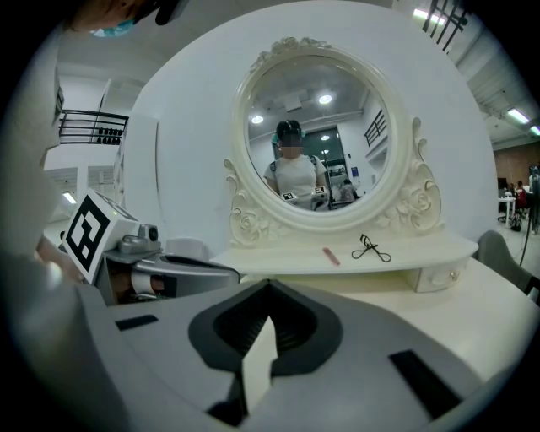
depth of pixel (347, 245)
Answer in a sentence. Answer: In camera coordinates, pixel (347, 245) has a depth of 30.1 cm.
How far is pixel (267, 130) away from pixel (347, 245)? Answer in a sentence. Answer: The direct distance between pixel (267, 130) and pixel (347, 245) works out to 42.7 cm.
Pick the farther one: pixel (200, 213) or pixel (326, 279). Answer in a sentence. Answer: Looking at pixel (200, 213) and pixel (326, 279), the one further back is pixel (200, 213).
Estimate how far pixel (251, 192) lies from pixel (368, 209) in the physical scene. Answer in a sentence. Answer: The straight-line distance between pixel (368, 209) and pixel (251, 192) is 32.1 cm.
Check which of pixel (251, 192) and pixel (368, 209) is farther from the camera. Answer in a sentence. Answer: Comparing pixel (251, 192) with pixel (368, 209), the object at greater depth is pixel (251, 192).
How far into the scene is pixel (352, 178), counting from the camera? Answer in a sentence. Answer: The distance from the camera to pixel (352, 178) is 31.7 cm.
camera to pixel (267, 130) distance pls
Answer in a sentence. Answer: From the viewpoint of this photo, pixel (267, 130) is 37.7 cm away.
Straight-line distance, pixel (326, 279) to pixel (352, 178)? Answer in a sentence. Answer: The actual distance between pixel (326, 279) and pixel (352, 178) is close to 29.2 cm.
